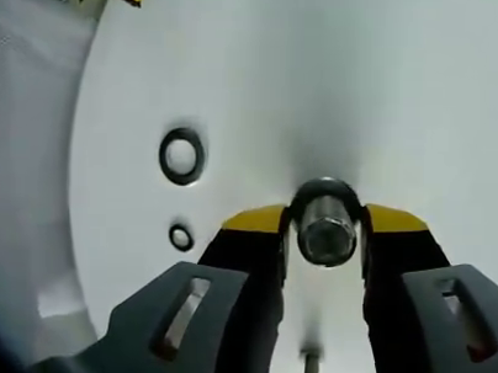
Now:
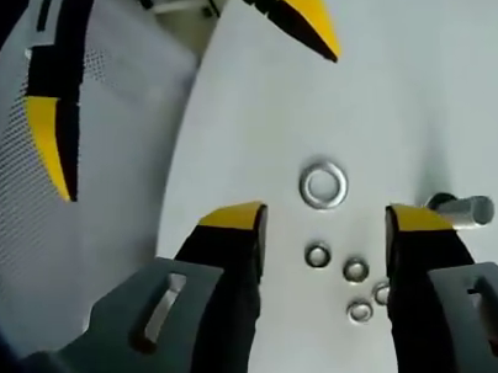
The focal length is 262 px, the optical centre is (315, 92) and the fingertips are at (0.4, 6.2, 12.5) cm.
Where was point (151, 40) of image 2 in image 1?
[45, 15]
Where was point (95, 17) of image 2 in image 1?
out of view
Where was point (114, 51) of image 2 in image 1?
[13, 34]
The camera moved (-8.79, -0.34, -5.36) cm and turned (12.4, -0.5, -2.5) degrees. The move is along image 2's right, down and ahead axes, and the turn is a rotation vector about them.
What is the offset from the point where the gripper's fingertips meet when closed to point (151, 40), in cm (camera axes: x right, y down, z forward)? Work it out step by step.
Match in image 1: (45, 15)
Lens distortion: too large to triangulate
Depth by eye ~ 19.4 cm
Right of the camera ~ -14.4 cm
Down from the camera ~ -4.6 cm
Offset = (right, down, depth) - fingertips = (-14.4, -4.6, 19.4) - (0.4, 6.2, 12.5) = (-14.8, -10.8, 6.9) cm
If I closed now, would that point be between the fingertips? no
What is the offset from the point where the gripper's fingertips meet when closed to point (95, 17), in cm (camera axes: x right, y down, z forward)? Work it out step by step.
Match in image 1: out of view, so can't triangulate
Depth by eye ~ 14.3 cm
Right of the camera ~ -17.0 cm
Down from the camera ~ -5.8 cm
Offset = (right, down, depth) - fingertips = (-17.0, -5.8, 14.3) - (0.4, 6.2, 12.5) = (-17.4, -12.0, 1.8) cm
If I closed now, would that point be between the fingertips? no
